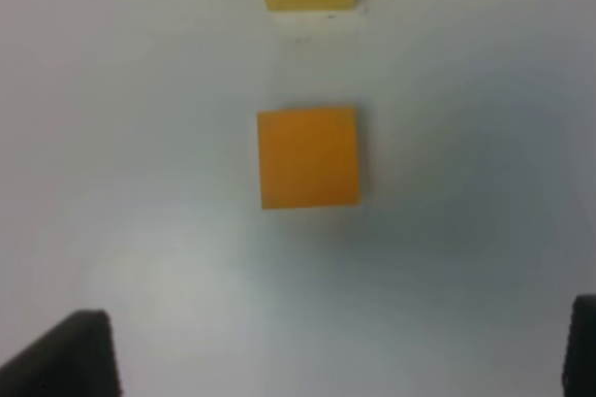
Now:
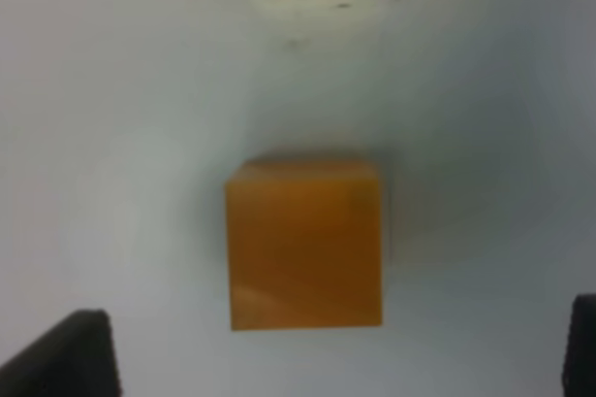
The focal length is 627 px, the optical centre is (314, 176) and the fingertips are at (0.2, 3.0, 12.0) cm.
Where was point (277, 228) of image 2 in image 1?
[291, 142]
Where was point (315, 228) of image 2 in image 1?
[316, 140]
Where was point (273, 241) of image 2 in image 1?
[288, 150]
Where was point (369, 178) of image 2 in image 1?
[350, 108]
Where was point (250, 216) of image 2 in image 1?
[274, 134]
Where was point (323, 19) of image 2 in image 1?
[317, 25]
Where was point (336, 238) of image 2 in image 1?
[329, 146]
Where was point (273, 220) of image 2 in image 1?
[288, 137]
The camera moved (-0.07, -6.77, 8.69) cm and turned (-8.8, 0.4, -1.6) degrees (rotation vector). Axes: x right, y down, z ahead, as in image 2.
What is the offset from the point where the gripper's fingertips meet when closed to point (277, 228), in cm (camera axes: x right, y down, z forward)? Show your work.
Match in image 1: (291, 142)
Lens distortion: small
Corrected for the turn = (291, 142) rotated by (8.8, -0.4, 1.6) degrees = (288, 43)
Shift in y = 43 − 228 = -185 px
Pixels from centre = 43 − 176 = -133 px
Depth = (focal length × move down − pixels from centre × move ahead) ÷ shift = (627 × (-6.77) − (-133) × 8.69) ÷ (-185) = (-4244.79 − (-1155.77)) ÷ (-185) = -3089.02 ÷ (-185) = 16.7 cm
Right of the camera = (x − centre x) × depth ÷ focal length = (277 − 314) × 16.7 ÷ 627 = -1.0 cm
Down from the camera = (y − centre y) × depth ÷ focal length = (228 − 176) × 16.7 ÷ 627 = 1.4 cm
From the fingertips = (right, down, depth) − fingertips = (-1.0, 1.4, 16.7) − (0.2, 3.0, 12.0) = (-1.2, -1.6, 4.7) cm
Would the fingertips close on that exact spot? no
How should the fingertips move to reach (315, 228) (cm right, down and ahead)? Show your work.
Match in image 1: (316, 140)
Lens distortion: small
Corrected for the turn = (316, 140) rotated by (8.8, -0.4, 1.6) degrees = (314, 42)
Shift in y = 42 − 228 = -186 px
Pixels from centre = 42 − 176 = -134 px
Depth = (focal length × move down − pixels from centre × move ahead) ÷ shift = (627 × (-6.77) − (-134) × 8.69) ÷ (-186) = (-4244.79 − (-1164.46)) ÷ (-186) = -3080.33 ÷ (-186) = 16.6 cm
Right of the camera = (x − centre x) × depth ÷ focal length = (315 − 314) × 16.6 ÷ 627 = 0.0 cm
Down from the camera = (y − centre y) × depth ÷ focal length = (228 − 176) × 16.6 ÷ 627 = 1.4 cm
From the fingertips = (right, down, depth) − fingertips = (0.0, 1.4, 16.6) − (0.2, 3.0, 12.0) = (-0.2, -1.6, 4.6) cm
Would the fingertips close on that exact spot? no
